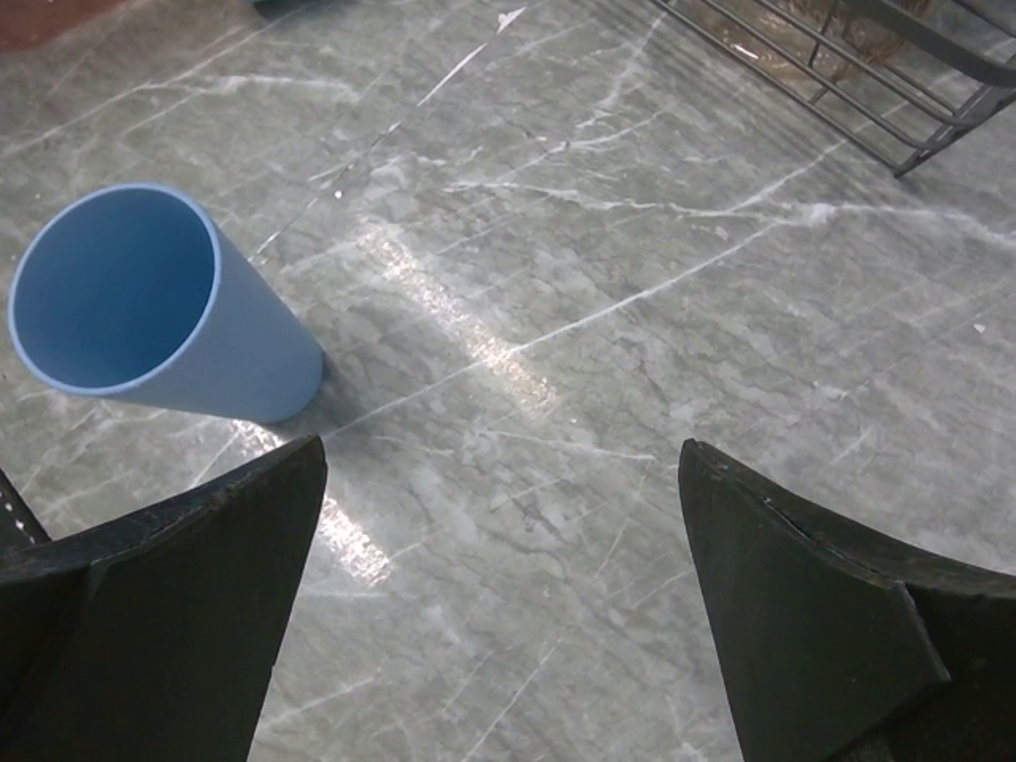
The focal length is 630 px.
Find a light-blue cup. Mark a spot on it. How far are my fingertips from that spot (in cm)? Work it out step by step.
Where the fingertips would meet: at (497, 455), depth ≈ 14.9 cm
Light-blue cup: at (135, 305), depth ≈ 28.9 cm
Forward = object depth − fingertip depth = 28.9 − 14.9 = 14.0 cm
Right of the fingertips ≈ -17.4 cm
Down from the fingertips ≈ -5.2 cm
Total distance = √(forward² + right² + down²) = √(14.0² + (-17.4)² + (-5.2)²) = 22.9 cm
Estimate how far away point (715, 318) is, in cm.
34.0
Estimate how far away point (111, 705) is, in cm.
7.5
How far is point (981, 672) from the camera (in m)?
0.053
